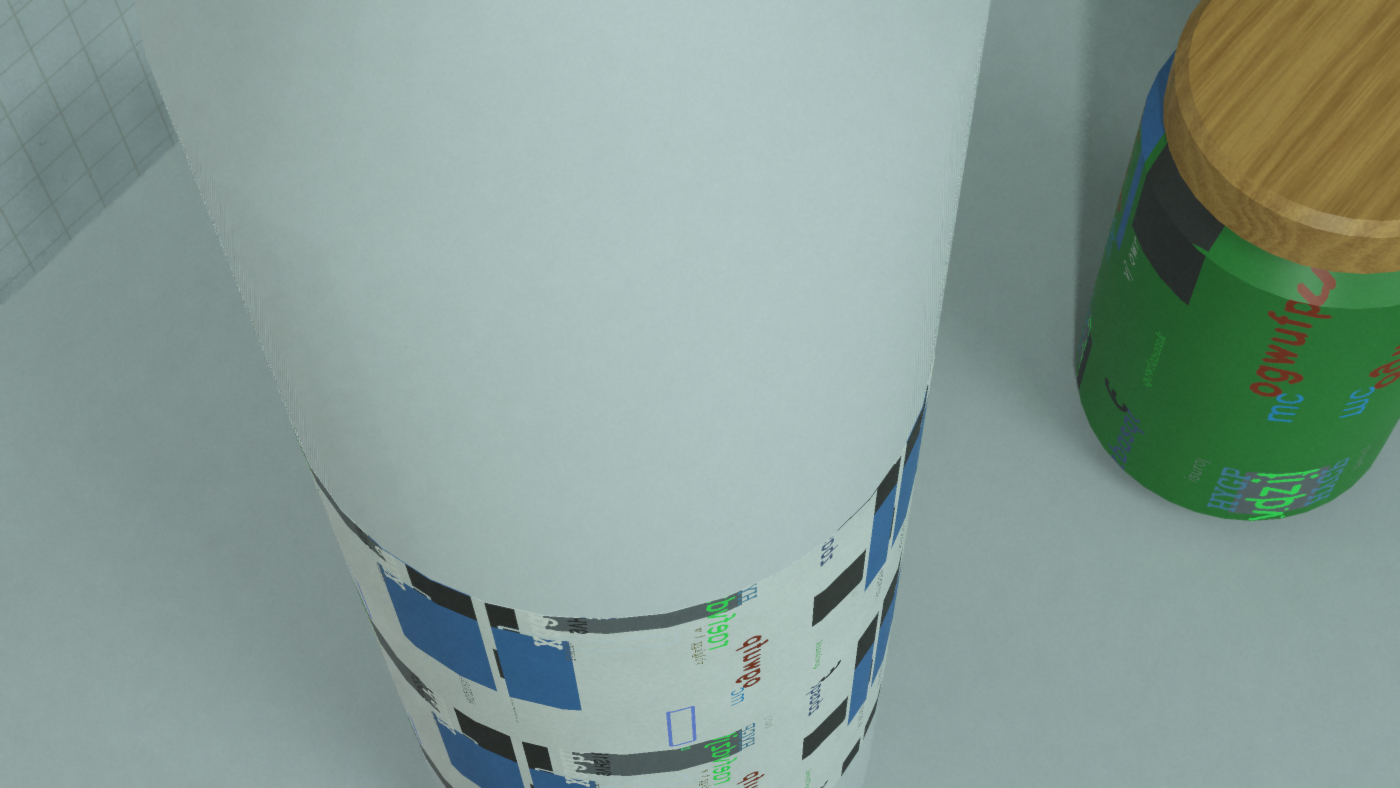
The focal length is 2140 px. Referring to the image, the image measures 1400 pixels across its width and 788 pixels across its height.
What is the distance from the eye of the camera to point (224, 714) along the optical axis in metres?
0.425

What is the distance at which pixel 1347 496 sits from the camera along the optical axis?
0.443 meters

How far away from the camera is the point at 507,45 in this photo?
0.184 metres

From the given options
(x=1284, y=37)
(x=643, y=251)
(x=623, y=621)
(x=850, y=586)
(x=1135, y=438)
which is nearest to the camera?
(x=643, y=251)

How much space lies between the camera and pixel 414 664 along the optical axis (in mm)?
312

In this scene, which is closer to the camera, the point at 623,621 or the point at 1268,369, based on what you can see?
the point at 623,621

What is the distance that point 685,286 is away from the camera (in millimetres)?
200

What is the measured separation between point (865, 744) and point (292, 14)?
0.229m

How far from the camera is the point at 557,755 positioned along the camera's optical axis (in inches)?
12.39

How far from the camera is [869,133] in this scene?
0.660 ft

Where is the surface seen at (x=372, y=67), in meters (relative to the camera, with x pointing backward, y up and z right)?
(-0.189, 0.029, -0.029)

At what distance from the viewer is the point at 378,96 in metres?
0.190

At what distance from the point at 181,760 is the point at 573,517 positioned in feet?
0.684

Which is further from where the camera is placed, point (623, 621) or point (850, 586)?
point (850, 586)

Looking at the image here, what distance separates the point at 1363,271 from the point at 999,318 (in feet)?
0.390

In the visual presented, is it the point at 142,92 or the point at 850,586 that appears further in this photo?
the point at 142,92

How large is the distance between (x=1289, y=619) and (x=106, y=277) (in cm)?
26.4

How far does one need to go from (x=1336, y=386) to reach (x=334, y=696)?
201mm

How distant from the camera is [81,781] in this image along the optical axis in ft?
1.374

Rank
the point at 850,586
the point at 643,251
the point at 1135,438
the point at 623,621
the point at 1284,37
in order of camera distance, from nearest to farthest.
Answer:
the point at 643,251 → the point at 623,621 → the point at 850,586 → the point at 1284,37 → the point at 1135,438

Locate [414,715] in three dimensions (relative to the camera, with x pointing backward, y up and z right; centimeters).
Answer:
(-34.9, -5.2, -4.7)

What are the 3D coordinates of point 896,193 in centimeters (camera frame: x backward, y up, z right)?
(-21.0, 2.0, 1.9)

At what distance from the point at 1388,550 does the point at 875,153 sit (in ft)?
0.890
